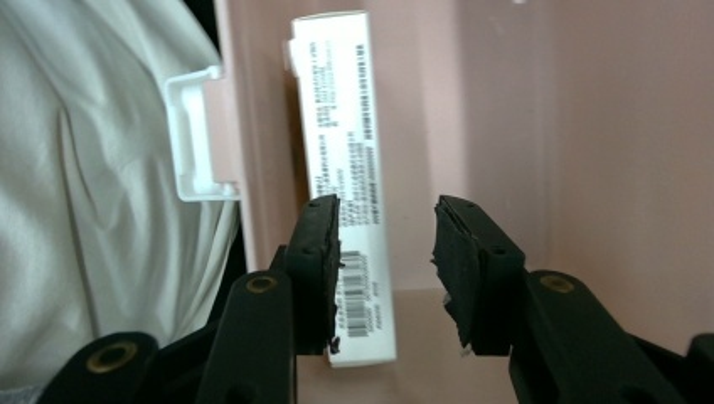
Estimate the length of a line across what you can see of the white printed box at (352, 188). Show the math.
True size ≈ 2.8 cm
Edge pixels: (310, 192), (381, 186)
Size in the image = √((381 − 310)² + (192 − 186)²) = 71 px
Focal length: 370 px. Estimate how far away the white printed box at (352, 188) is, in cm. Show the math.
Depth = focal length × true size ÷ size in the image = 370 × 2.8 ÷ 71 = 14.6 cm
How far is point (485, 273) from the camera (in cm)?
7.5
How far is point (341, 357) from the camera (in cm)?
15.5
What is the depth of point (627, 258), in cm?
16.2
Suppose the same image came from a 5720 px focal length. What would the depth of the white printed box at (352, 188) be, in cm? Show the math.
Depth = focal length × true size ÷ size in the image = 5720 × 2.8 ÷ 71 = 225.6 cm
